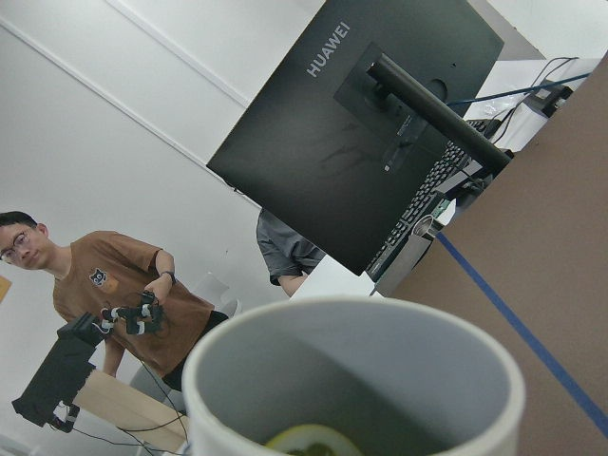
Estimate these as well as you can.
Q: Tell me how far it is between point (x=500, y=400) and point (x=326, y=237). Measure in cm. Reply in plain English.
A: The estimated distance from point (x=326, y=237) to point (x=500, y=400) is 60.5 centimeters.
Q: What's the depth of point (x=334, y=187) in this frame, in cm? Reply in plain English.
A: The distance from the camera to point (x=334, y=187) is 72.0 centimeters.
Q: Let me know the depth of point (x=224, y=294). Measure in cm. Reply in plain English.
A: The picture puts point (x=224, y=294) at a depth of 249.2 centimeters.
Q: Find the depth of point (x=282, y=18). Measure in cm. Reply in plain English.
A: The distance from the camera to point (x=282, y=18) is 232.9 centimeters.
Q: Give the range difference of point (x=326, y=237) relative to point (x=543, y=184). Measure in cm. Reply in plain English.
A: The depth gap between point (x=543, y=184) and the farther point (x=326, y=237) is 19.0 centimeters.
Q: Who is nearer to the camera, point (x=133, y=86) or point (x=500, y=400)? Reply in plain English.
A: Depth-wise, of point (x=133, y=86) and point (x=500, y=400), the nearer is point (x=500, y=400).
